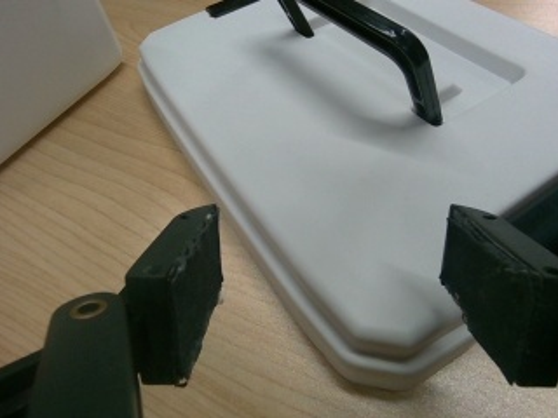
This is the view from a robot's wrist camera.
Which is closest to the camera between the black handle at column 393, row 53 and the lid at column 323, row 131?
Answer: the black handle
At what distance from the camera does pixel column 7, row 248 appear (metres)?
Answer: approximately 0.183 m
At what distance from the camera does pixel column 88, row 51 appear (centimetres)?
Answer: approximately 22.9 cm
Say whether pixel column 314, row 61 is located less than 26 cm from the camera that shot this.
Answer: yes
